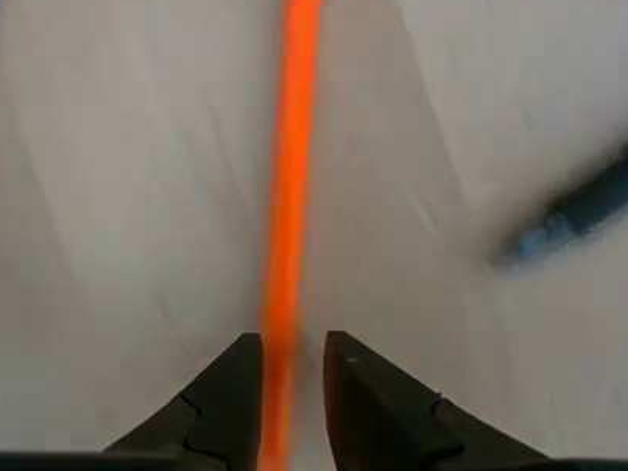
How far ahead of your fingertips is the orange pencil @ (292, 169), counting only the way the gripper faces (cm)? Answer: 2.0
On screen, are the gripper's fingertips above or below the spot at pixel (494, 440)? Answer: above
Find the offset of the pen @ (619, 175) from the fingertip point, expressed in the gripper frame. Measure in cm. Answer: right 6.5, then up 3.8, then forward 0.5
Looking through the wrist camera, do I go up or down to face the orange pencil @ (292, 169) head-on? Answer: up
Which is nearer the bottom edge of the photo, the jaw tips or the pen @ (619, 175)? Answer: the jaw tips
